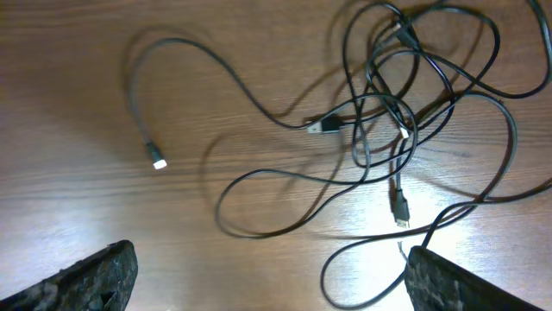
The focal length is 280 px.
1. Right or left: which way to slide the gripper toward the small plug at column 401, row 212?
I'd say right.
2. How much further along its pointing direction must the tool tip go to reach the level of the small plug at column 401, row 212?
That'd be 0.17 m.
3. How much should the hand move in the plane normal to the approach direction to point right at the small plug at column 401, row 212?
Move 0.13 m right and 0.10 m down.
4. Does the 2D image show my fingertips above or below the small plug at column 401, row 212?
The fingertips appear below the small plug at column 401, row 212 in the 2D image.
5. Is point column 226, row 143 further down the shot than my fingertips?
No.
